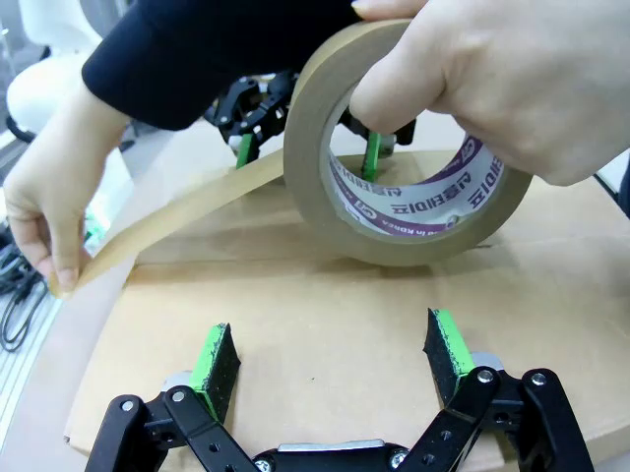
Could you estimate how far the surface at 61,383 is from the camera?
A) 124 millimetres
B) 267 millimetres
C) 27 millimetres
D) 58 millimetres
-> B) 267 millimetres
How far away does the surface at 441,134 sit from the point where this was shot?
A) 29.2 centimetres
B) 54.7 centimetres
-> B) 54.7 centimetres
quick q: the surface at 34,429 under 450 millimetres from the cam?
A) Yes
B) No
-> A) Yes
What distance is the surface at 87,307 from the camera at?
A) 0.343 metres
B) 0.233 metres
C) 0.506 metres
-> A) 0.343 metres
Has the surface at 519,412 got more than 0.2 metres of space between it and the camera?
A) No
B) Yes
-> A) No
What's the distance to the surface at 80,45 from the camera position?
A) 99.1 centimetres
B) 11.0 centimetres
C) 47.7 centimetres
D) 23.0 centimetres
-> C) 47.7 centimetres
